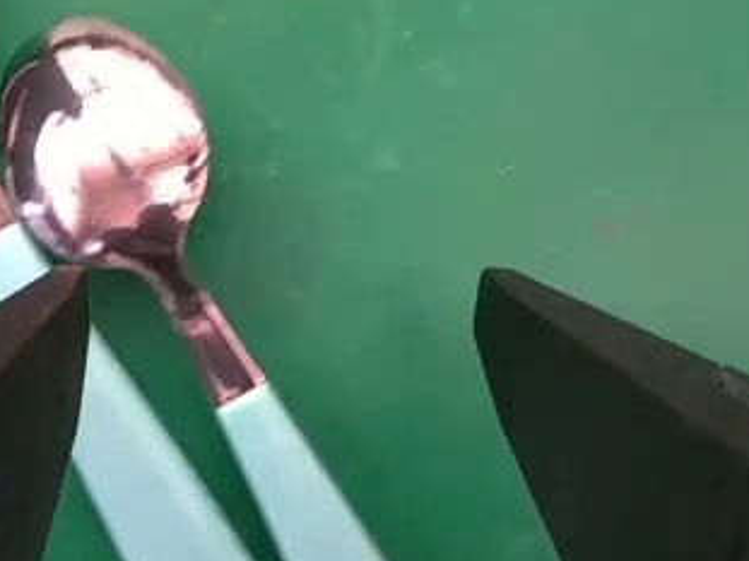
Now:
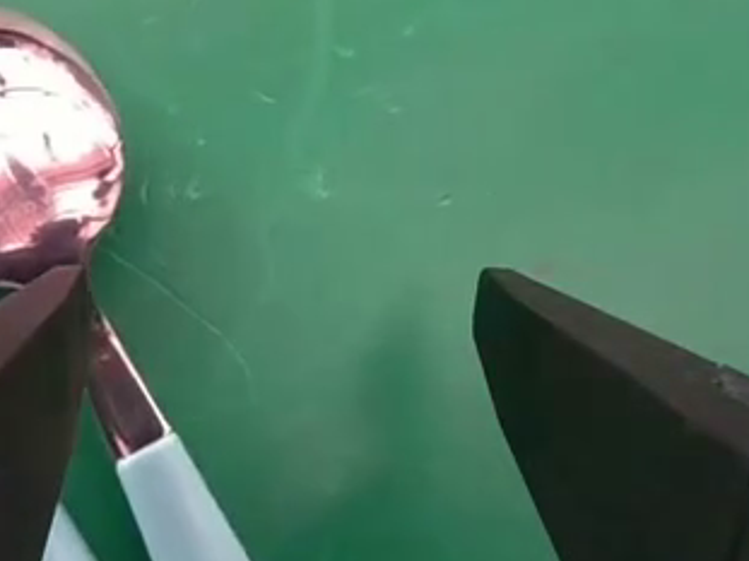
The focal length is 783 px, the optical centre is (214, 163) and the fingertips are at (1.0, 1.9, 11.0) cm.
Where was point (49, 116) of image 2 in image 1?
[139, 110]
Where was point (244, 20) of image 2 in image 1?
[307, 7]
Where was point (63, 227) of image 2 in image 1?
[159, 210]
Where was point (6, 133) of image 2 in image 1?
[104, 127]
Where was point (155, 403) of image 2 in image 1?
[248, 355]
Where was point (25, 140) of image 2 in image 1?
[121, 133]
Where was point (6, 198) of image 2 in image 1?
[109, 186]
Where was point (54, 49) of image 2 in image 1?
[138, 50]
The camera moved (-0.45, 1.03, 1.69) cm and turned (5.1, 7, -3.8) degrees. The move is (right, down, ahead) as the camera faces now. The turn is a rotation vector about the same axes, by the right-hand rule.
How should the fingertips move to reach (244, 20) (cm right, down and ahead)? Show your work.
Match in image 1: (307, 7)
Lens distortion: small
Without the rotation = (307, 7) rotated by (-5.1, -7, 3.8) degrees = (218, 83)
Parallax in y = 83 - 20 = 63 px
Pixels from centre = 83 - 163 = -80 px
Depth = (focal length · move down - pixels from centre · move ahead) / parallax = (783 · 1.03 - (-80) · 1.69) / 63 = (806.49 - (-135.2)) / 63 = 941.69 / 63 = 14.9 cm
Right of the camera = (x - centre x) · depth / focal length = (244 - 214) · 14.9 / 783 = 0.6 cm
Down from the camera = (y - centre y) · depth / focal length = (20 - 163) · 14.9 / 783 = -2.7 cm
Offset = (right, down, depth) - fingertips = (0.6, -2.7, 14.9) - (1.0, 1.9, 11.0) = (-0.4, -4.6, 3.9) cm
Is that point where the fingertips would close? no
